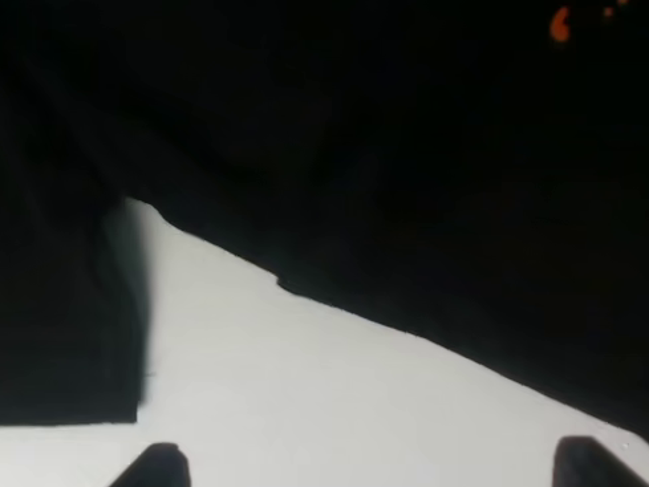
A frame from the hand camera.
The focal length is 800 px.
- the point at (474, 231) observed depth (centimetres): 21.9
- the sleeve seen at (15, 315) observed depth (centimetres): 22.0
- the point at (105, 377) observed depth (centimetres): 22.1
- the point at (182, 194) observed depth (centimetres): 21.8
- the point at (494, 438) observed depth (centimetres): 22.9
